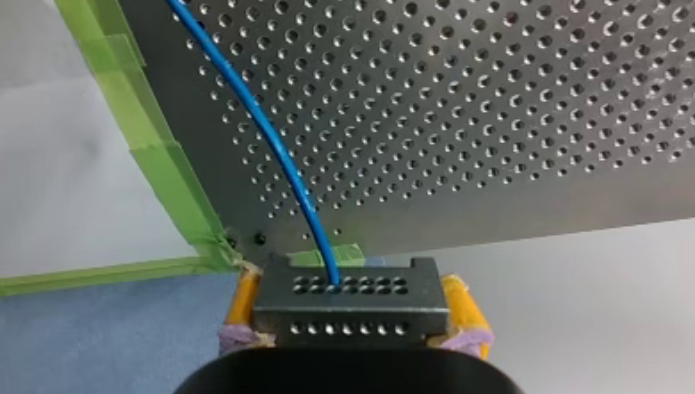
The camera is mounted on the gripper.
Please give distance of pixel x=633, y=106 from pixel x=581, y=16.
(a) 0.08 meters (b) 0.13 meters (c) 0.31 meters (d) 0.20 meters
(a) 0.08 meters
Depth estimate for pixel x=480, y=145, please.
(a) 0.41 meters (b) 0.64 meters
(a) 0.41 meters
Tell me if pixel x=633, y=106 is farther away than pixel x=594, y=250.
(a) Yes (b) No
(b) No
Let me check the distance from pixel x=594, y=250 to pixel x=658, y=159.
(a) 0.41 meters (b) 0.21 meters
(a) 0.41 meters
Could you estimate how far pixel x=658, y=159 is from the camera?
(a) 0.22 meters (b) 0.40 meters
(b) 0.40 meters
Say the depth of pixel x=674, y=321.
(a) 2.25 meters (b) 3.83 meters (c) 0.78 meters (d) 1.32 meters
(c) 0.78 meters
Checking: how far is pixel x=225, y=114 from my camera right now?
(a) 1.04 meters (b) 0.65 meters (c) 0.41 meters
(c) 0.41 meters
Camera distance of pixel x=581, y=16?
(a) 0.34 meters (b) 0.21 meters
(a) 0.34 meters
